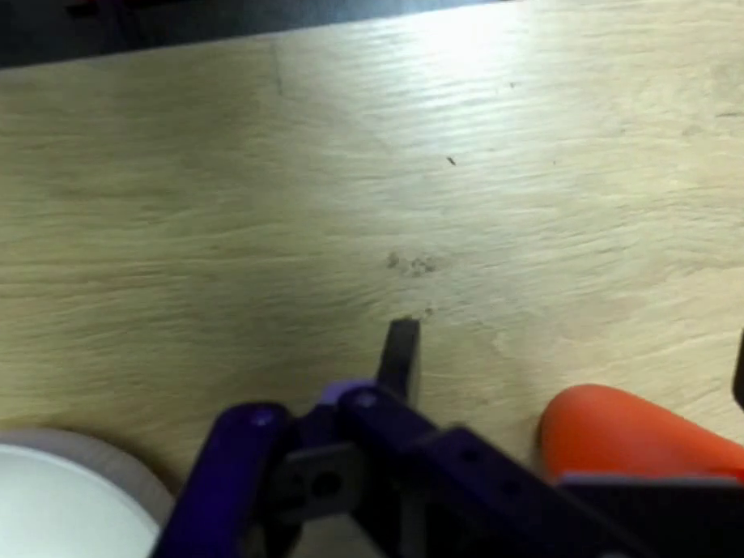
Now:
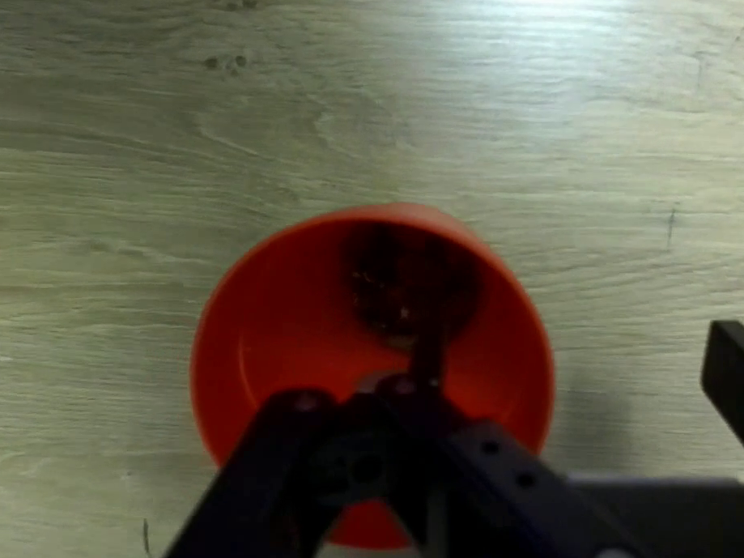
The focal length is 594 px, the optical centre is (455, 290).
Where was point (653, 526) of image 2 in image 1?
on the gripper
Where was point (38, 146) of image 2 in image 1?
hidden
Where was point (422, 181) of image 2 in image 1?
[581, 362]
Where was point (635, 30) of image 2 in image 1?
[711, 219]
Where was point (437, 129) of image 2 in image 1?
[585, 322]
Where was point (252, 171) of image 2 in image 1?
[452, 390]
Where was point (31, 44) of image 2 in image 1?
[265, 340]
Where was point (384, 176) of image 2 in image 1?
[552, 367]
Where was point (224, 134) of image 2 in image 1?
[425, 368]
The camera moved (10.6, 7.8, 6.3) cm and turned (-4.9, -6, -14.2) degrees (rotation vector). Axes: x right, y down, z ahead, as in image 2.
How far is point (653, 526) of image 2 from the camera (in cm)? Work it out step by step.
Match in image 1: it moves with the camera, so can't triangulate
Estimated depth ~ 8.6 cm
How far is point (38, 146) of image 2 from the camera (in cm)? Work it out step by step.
Match in image 1: hidden, so can't triangulate
Estimated depth ~ 24.7 cm
